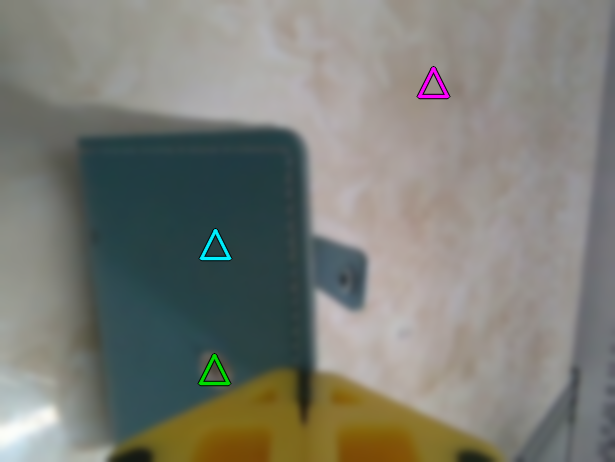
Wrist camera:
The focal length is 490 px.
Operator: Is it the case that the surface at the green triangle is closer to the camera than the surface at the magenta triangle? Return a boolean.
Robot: True
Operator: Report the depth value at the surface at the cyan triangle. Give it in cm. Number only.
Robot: 10.5
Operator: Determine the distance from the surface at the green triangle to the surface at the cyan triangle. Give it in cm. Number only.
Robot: 3.2
